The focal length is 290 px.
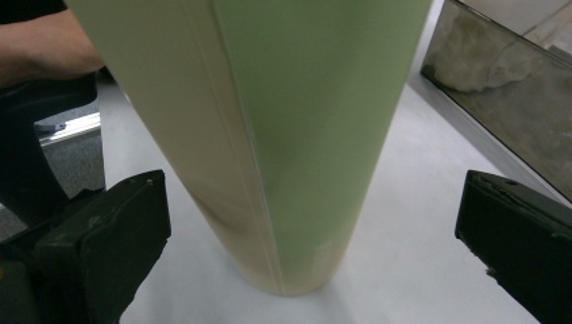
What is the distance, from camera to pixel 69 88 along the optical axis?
1.014ft

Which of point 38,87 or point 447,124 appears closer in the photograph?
point 447,124

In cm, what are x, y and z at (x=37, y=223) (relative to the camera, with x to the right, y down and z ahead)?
(-35.0, 8.7, 41.0)

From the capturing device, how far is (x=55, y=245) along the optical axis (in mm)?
55

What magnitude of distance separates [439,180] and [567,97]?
88 millimetres

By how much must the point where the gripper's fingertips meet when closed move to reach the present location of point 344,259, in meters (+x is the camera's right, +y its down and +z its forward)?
(0.030, 0.058, 0.079)

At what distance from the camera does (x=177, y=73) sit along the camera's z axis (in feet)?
0.210

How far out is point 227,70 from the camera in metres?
0.061

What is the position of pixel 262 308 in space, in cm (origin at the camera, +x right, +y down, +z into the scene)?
(-1.4, 8.9, 17.7)

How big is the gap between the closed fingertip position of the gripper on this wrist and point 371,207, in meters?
0.115

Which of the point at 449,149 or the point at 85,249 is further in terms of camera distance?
the point at 449,149

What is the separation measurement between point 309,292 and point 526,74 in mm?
203

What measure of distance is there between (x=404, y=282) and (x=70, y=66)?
0.321m

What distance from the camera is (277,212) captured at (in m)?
0.100

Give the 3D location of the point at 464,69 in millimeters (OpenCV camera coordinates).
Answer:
(148, -76, 241)

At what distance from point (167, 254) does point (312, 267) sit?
0.109 m

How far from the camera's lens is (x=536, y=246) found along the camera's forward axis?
0.212 ft

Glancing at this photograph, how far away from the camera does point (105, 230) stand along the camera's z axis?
0.205 feet

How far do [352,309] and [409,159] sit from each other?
12.2 centimetres

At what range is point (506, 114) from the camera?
22.0 cm

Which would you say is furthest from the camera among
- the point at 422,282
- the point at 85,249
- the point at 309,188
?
the point at 422,282

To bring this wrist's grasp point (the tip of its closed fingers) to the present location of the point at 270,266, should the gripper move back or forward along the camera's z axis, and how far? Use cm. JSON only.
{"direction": "forward", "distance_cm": 2.7}

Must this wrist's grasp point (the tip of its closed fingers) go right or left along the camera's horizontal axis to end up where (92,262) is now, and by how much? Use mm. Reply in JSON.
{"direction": "left", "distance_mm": 48}

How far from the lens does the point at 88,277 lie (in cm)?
5.8

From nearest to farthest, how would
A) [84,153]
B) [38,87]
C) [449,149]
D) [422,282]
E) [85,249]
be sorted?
[85,249], [422,282], [449,149], [38,87], [84,153]

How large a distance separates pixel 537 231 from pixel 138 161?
0.845 feet
